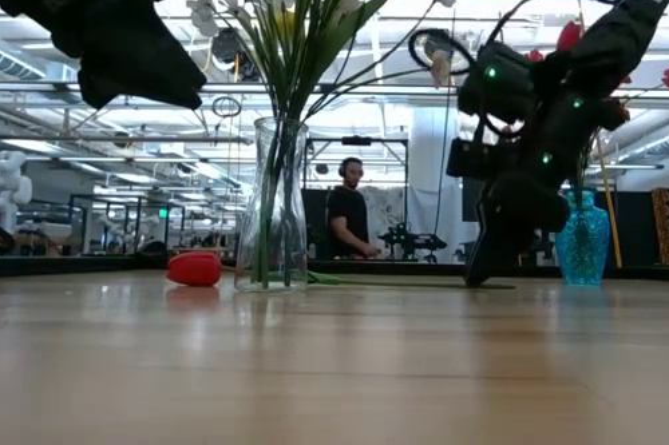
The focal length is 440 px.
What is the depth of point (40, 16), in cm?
31.2
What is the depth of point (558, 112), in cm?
40.1
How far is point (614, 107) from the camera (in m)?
0.401
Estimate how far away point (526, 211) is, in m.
0.333
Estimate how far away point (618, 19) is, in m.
0.397
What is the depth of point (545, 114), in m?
0.408
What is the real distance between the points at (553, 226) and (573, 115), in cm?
12.7
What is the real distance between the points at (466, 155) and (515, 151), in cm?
5.0
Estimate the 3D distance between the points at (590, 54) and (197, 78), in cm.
33.2
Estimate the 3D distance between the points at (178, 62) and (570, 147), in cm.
33.5
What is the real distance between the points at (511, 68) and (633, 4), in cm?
12.5
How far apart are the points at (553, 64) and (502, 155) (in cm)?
9.4
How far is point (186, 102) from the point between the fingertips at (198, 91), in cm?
1.7
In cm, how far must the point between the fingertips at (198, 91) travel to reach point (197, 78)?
2.0
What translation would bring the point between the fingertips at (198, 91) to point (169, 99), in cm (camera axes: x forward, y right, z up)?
0.8, -2.8, -0.4
